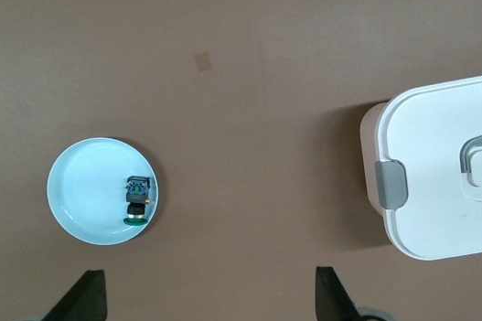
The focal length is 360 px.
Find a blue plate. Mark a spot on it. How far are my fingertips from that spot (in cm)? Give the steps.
Where the fingertips would meet: pixel (212, 274), depth ≈ 16.4 cm
Blue plate: pixel (87, 181), depth ≈ 60.3 cm
Ahead = object depth - fingertip depth = 60.3 - 16.4 = 43.9 cm
Right of the fingertips ≈ -24.2 cm
Down from the fingertips ≈ 0.8 cm
Total distance = √(ahead² + right² + down²) = √(43.9² + (-24.2)² + 0.8²) = 50.1 cm
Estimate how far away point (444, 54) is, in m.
0.595
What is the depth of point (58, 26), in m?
0.574
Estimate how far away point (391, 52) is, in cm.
59.3
